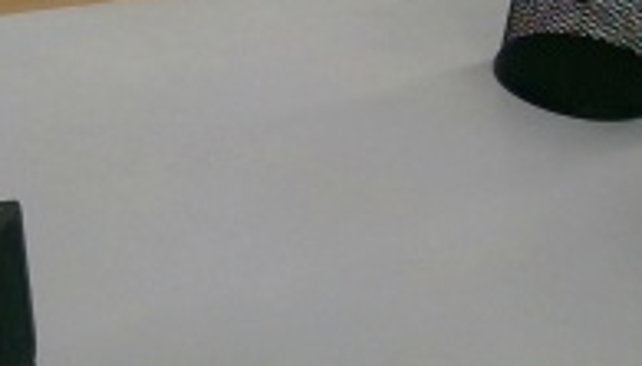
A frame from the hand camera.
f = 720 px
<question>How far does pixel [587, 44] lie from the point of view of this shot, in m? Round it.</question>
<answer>0.32 m.</answer>
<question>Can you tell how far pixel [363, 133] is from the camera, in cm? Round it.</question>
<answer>32 cm.</answer>
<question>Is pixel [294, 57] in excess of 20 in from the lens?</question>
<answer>No.</answer>
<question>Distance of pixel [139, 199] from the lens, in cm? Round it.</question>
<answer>27 cm.</answer>
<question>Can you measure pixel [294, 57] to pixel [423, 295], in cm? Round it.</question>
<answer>18 cm.</answer>
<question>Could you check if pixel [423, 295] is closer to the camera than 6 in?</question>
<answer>No.</answer>
